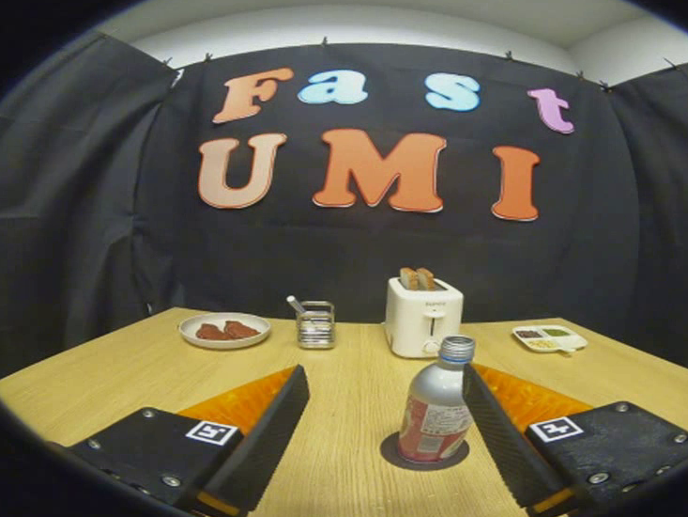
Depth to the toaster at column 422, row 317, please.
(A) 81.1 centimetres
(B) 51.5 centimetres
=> (B) 51.5 centimetres
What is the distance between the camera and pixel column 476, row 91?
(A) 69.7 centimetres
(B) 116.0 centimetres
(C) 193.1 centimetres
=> (A) 69.7 centimetres
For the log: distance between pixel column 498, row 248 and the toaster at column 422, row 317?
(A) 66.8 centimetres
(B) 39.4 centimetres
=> (B) 39.4 centimetres
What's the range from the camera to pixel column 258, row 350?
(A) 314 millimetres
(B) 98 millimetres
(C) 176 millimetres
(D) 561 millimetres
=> (D) 561 millimetres
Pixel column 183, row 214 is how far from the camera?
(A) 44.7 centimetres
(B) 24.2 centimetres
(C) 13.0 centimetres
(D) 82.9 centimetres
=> (D) 82.9 centimetres
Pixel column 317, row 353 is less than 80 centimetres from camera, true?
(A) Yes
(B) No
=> (A) Yes
